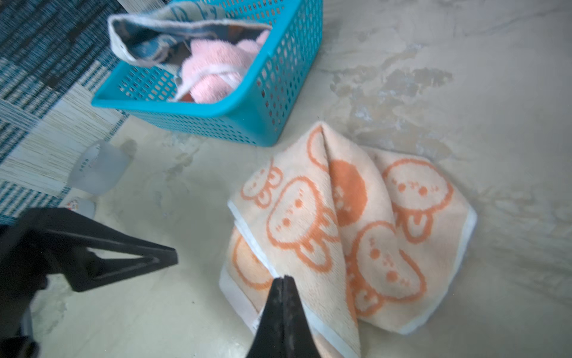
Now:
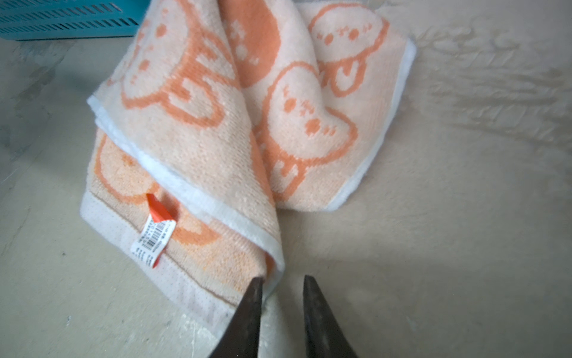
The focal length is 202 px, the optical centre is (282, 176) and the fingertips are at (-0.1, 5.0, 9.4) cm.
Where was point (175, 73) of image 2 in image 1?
[306, 234]
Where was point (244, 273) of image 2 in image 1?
out of view
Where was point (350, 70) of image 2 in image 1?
[419, 221]
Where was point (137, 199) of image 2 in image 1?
[257, 286]
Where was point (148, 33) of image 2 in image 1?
[287, 198]
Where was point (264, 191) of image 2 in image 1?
[352, 318]
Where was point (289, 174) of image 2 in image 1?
[370, 301]
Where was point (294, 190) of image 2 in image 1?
[374, 312]
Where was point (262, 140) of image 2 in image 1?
[351, 270]
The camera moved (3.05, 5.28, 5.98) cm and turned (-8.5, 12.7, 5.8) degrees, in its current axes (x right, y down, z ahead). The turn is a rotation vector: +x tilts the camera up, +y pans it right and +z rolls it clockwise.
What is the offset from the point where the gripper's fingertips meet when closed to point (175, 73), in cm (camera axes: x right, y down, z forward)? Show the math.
Same point in image 1: (306, 234)
Lens distortion: small, but non-square pixels can throw off triangulation
Depth by eye ~ 7.7 cm
Right of the camera ~ -4.1 cm
Down from the camera ~ -3.7 cm
From the fingertips = (right, down, depth) - fingertips = (-4.1, -3.7, 7.7) - (-0.1, 5.0, 9.4) = (-4.0, -8.7, -1.7) cm
Would the fingertips close on that exact spot? no
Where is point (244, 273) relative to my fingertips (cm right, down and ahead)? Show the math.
Same point in image 1: out of view, so can't triangulate
Depth by eye ~ 9.6 cm
Right of the camera ~ -1.8 cm
Down from the camera ~ 4.3 cm
From the fingertips = (right, down, depth) - fingertips = (-1.8, 4.3, 9.6) - (-0.1, 5.0, 9.4) = (-1.7, -0.7, 0.2) cm
Would the fingertips close on that exact spot? maybe
